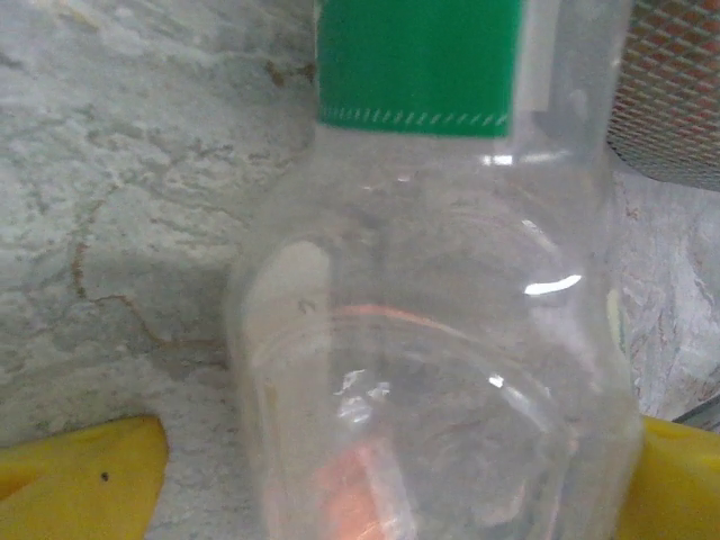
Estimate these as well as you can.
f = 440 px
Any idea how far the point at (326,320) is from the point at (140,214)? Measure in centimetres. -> 4.1 cm
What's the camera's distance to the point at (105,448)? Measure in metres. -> 0.074 m
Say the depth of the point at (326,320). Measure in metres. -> 0.094 m
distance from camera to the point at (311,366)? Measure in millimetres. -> 94 mm
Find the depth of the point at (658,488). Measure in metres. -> 0.069 m
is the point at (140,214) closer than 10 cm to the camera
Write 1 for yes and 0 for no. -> 1
